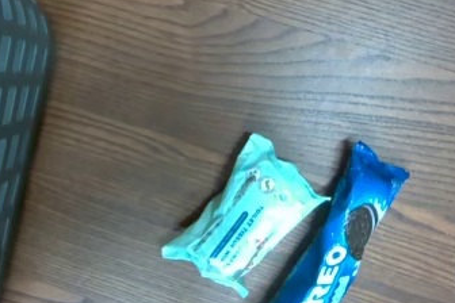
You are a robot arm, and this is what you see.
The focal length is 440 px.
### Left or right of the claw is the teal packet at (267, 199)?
Right.

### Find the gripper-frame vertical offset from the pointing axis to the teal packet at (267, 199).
Down by 0.166 m.

